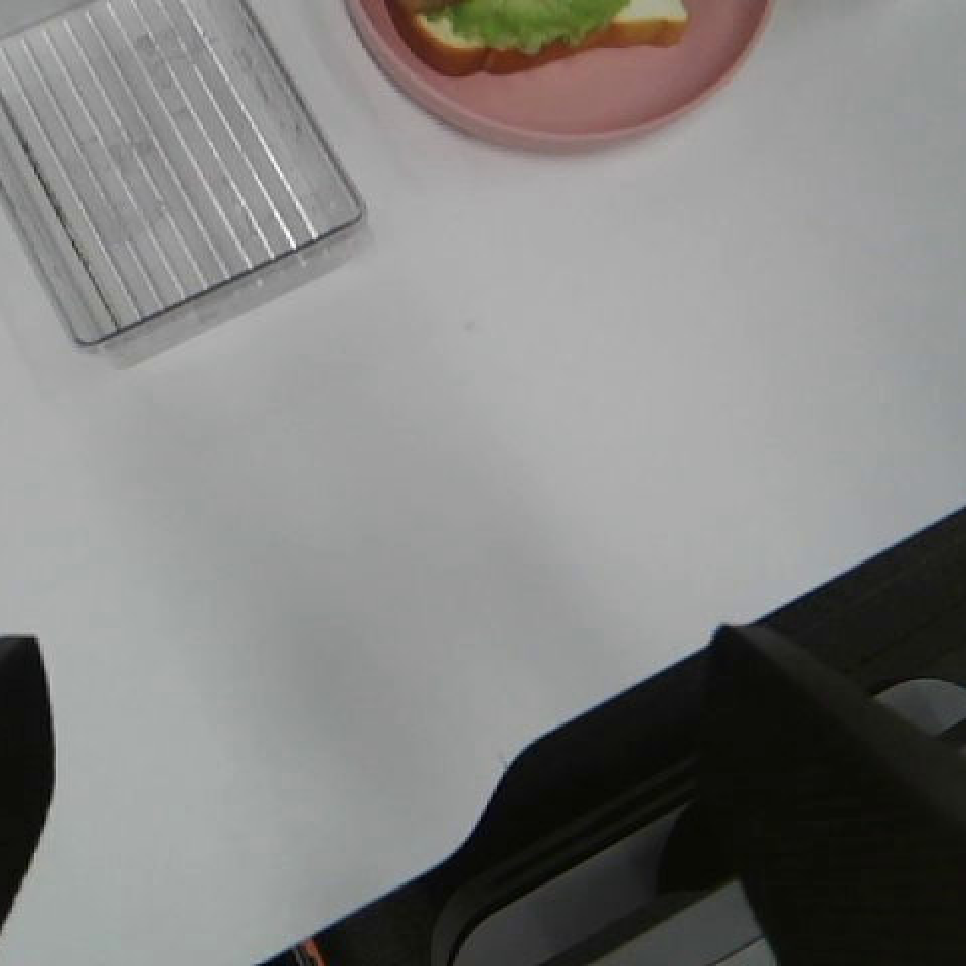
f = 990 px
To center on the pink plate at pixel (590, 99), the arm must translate right.
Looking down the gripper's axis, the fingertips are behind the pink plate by forty centimetres.
